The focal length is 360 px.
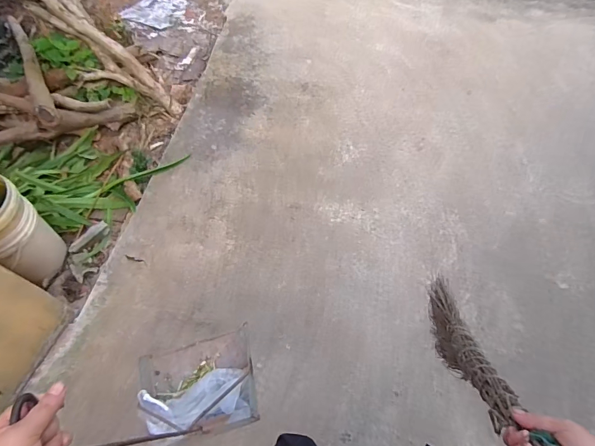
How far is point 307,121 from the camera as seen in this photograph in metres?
1.94

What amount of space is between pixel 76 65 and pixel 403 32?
6.381 feet

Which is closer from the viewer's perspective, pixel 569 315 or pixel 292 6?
pixel 569 315

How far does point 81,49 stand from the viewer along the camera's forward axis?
1.85 m

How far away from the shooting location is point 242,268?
1528mm

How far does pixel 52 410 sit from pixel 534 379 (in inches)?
57.56

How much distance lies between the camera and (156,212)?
1666mm

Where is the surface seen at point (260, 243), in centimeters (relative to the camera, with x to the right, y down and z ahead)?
(-16.3, 9.1, 158.1)

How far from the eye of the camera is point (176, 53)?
2.34 metres

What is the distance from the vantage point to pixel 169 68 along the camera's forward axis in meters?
2.25

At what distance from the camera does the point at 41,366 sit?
1.33m

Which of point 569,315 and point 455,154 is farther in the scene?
point 455,154

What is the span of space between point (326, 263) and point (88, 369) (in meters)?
1.00

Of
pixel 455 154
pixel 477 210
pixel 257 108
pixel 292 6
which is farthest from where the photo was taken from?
pixel 292 6

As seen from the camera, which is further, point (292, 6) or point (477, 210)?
point (292, 6)

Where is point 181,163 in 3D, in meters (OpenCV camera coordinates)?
(-0.600, -0.309, 1.846)

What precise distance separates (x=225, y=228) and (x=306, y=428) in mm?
868

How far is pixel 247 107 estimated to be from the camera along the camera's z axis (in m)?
2.02

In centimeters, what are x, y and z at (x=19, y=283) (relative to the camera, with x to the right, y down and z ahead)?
(-91.6, 19.9, 118.0)

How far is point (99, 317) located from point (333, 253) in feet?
3.24

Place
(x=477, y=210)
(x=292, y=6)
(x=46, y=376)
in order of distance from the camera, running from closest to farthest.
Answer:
1. (x=46, y=376)
2. (x=477, y=210)
3. (x=292, y=6)

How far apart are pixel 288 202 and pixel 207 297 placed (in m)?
0.57

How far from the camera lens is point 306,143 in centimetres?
187.2
